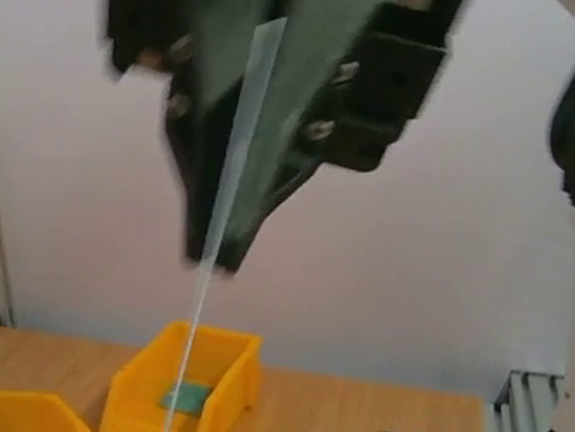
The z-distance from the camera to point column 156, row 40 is 0.20 m.
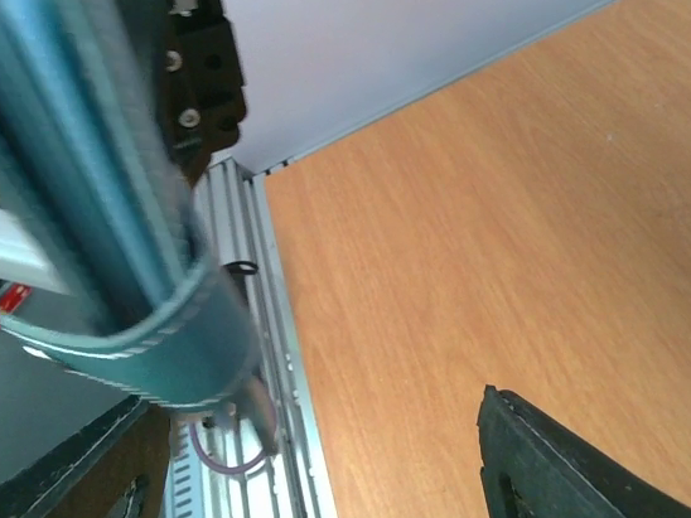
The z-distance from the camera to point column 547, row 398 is 0.42 m.
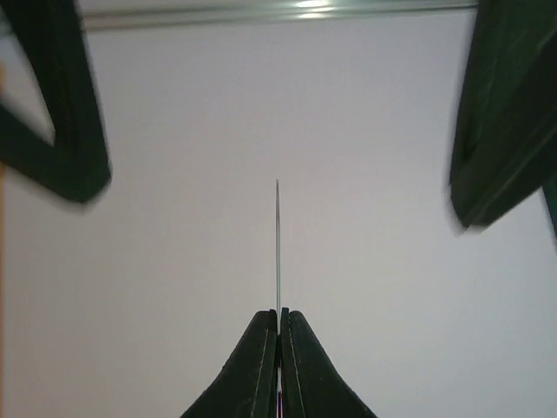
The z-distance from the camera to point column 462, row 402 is 0.52 m.
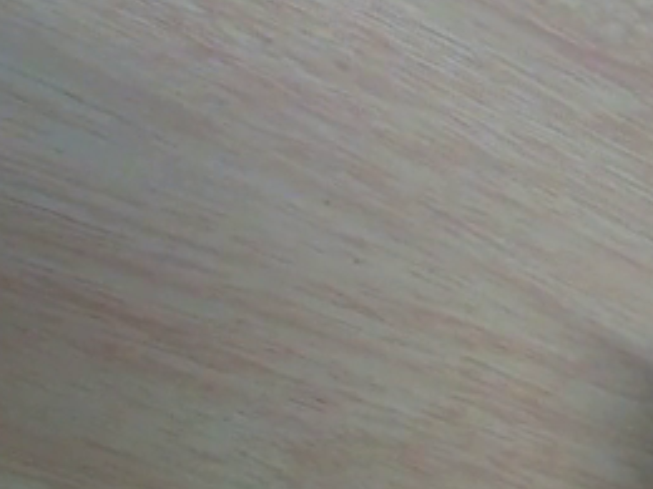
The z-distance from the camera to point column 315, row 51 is 0.21 m.
